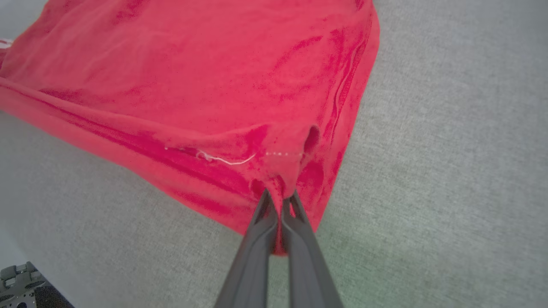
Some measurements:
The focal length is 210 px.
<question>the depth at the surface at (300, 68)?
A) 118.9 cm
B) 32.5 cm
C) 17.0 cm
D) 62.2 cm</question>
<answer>C</answer>
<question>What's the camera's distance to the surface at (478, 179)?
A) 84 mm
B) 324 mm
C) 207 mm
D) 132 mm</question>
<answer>D</answer>
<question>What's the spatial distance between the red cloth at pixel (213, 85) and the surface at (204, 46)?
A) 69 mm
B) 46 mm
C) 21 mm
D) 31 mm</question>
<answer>B</answer>
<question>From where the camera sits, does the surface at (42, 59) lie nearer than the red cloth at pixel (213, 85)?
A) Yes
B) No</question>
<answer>B</answer>
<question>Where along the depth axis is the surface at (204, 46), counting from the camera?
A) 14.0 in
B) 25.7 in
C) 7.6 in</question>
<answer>C</answer>
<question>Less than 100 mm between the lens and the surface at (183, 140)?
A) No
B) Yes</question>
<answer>A</answer>
